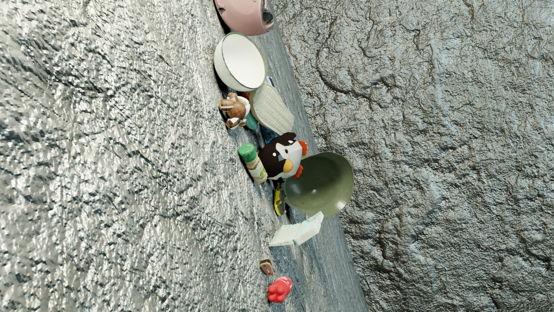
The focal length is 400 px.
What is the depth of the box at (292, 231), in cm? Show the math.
Edge pixels: (268, 243), (321, 224)
True size: about 15.0 cm
Size in the image = sqrt((321 - 268)^2 + (243 - 224)^2) = 56 px
Depth = focal length * true size / size in the image = 400 * 15.0 / 56 = 107.1 cm
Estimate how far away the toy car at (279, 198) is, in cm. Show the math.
Edge pixels: (278, 185), (279, 216)
True size: about 9.4 cm
Size in the image = sqrt((279 - 278)^2 + (216 - 185)^2) = 31 px
Depth = focal length * true size / size in the image = 400 * 9.4 / 31 = 121.3 cm
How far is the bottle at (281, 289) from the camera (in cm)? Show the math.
Edge pixels: (288, 277), (270, 301)
True size: about 7.0 cm
Size in the image = sqrt((288 - 270)^2 + (301 - 277)^2) = 30 px
Depth = focal length * true size / size in the image = 400 * 7.0 / 30 = 93.3 cm
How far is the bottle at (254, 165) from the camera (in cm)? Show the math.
Edge pixels: (243, 144), (261, 182)
True size: about 10.9 cm
Size in the image = sqrt((261 - 243)^2 + (182 - 144)^2) = 42 px
Depth = focal length * true size / size in the image = 400 * 10.9 / 42 = 103.8 cm
